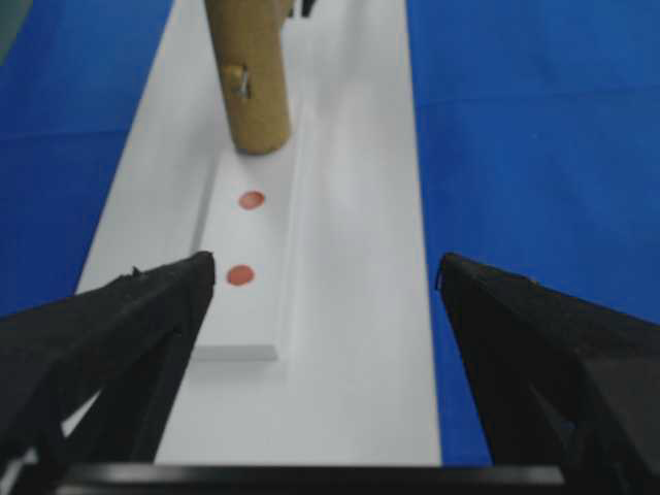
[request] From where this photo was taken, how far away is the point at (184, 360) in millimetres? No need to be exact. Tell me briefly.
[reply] Somewhere near 147 millimetres.
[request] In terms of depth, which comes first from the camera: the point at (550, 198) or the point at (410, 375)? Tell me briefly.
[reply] The point at (410, 375), it seems.
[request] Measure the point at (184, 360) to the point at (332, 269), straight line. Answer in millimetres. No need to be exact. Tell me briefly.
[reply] My estimate is 270 millimetres.
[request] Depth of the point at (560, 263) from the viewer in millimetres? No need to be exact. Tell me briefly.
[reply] Roughly 401 millimetres from the viewpoint.
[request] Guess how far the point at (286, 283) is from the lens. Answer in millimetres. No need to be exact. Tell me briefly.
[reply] Estimated at 396 millimetres.
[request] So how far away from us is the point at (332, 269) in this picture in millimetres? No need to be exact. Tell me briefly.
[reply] Its depth is about 414 millimetres.
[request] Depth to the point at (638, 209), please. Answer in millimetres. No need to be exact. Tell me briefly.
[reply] Close to 421 millimetres.
